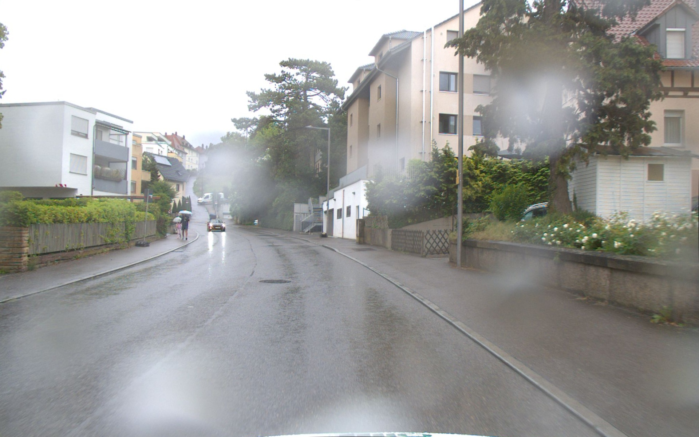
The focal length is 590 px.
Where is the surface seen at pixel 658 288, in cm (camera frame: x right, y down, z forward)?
(431, 100, 836)

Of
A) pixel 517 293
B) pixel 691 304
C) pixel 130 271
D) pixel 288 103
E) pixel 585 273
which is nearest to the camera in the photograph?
pixel 691 304

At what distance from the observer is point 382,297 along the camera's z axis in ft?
38.2

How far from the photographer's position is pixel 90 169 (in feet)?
153

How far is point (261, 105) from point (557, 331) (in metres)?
62.5

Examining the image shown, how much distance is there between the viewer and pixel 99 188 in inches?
1880

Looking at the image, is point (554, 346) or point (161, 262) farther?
point (161, 262)

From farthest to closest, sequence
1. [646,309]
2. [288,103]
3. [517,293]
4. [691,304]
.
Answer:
[288,103] → [517,293] → [646,309] → [691,304]

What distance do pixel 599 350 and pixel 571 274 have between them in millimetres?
4660

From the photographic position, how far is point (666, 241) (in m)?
8.45

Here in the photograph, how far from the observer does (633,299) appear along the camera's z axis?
29.5ft

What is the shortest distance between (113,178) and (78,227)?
3206 centimetres

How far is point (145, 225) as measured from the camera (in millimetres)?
30699

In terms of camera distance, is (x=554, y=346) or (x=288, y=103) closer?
(x=554, y=346)

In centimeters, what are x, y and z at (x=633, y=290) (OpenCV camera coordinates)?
(425, 110, 898)

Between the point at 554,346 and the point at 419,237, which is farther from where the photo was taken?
the point at 419,237

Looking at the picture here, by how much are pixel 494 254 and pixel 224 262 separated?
32.7ft

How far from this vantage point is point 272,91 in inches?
2834

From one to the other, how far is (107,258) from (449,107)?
86.7ft

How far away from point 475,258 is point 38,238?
12.1 metres

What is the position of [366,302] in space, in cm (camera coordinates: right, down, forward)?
(22, 157, 1111)

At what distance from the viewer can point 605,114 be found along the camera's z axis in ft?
54.6

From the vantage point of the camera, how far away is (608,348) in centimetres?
663
